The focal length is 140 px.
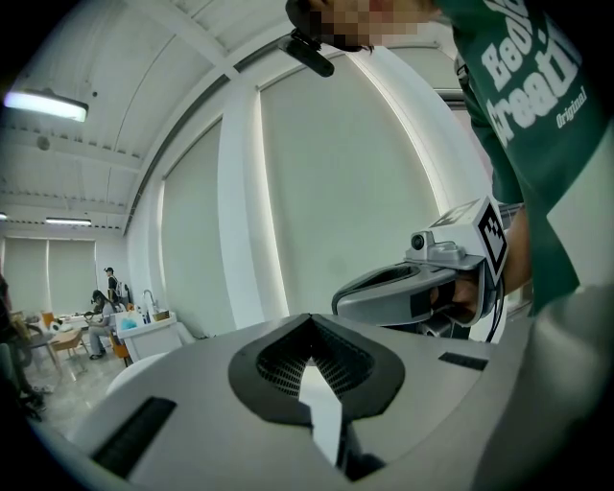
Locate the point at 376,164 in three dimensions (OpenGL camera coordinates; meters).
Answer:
(0.295, 0.355, -0.550)

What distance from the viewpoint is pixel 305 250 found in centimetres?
65.2

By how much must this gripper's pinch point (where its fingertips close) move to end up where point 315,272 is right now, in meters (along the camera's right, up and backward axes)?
(0.020, -0.068, -0.524)

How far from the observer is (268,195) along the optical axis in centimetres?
71.1

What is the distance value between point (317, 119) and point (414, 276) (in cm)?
91.0

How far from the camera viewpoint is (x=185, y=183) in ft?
3.601

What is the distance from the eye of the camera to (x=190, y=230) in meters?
1.009

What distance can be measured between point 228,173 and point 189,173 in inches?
37.55

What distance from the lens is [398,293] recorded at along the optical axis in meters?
0.088

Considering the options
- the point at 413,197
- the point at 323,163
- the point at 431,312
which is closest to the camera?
the point at 431,312

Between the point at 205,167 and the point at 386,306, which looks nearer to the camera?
the point at 386,306

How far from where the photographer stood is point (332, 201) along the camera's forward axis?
2.020ft

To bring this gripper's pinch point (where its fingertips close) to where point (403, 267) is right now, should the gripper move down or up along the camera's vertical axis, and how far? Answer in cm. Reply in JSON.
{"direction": "up", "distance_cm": 3.1}

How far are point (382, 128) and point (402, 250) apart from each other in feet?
1.918

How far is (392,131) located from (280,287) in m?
0.913

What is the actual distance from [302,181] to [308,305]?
1.936 ft

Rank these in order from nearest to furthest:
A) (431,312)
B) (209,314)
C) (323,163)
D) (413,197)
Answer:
(431,312) → (413,197) → (323,163) → (209,314)

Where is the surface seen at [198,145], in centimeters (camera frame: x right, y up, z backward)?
(-112.4, 102.2, -107.7)

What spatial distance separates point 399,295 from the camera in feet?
0.286

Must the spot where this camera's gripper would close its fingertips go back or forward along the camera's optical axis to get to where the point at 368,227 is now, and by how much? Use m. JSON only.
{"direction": "forward", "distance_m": 0.451}

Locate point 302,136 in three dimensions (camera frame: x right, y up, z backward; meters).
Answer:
(-0.034, 0.592, -0.675)

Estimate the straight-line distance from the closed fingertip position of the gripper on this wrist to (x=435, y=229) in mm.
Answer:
137

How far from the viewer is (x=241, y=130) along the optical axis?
2.059ft

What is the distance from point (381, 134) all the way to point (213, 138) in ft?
4.401

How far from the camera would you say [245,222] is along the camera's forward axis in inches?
22.27
